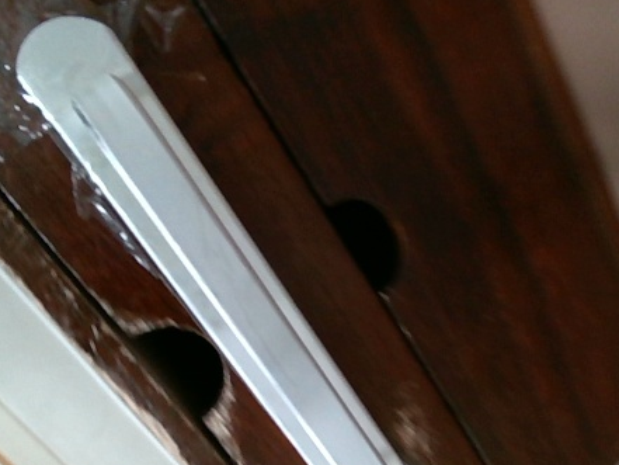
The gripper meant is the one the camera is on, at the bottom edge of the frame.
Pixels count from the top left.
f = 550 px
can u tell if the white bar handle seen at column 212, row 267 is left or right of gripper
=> Easy: left.
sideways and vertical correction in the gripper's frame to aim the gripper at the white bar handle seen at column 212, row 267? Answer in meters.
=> You'd move 0.030 meters to the left and 0.056 meters up.
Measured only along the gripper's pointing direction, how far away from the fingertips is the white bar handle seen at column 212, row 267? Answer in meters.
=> Roughly 0.026 meters ahead of the tips.
